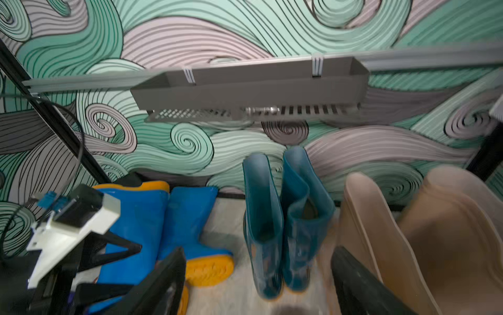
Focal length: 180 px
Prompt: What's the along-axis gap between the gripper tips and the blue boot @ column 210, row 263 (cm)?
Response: About 18.0cm.

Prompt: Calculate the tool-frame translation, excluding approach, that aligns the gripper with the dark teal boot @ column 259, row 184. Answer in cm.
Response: You'd move 0.4cm right and 7.3cm down.

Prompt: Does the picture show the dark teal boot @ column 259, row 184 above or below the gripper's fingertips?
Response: In the picture, the dark teal boot @ column 259, row 184 is above the gripper's fingertips.

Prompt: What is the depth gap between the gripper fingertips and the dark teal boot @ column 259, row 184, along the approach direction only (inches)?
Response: 6.6in more.

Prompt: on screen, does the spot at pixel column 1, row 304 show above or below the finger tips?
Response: The spot at pixel column 1, row 304 appears below the finger tips in the shot.

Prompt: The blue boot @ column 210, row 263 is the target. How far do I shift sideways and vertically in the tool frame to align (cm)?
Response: Go 10.0cm left and 27.3cm down.

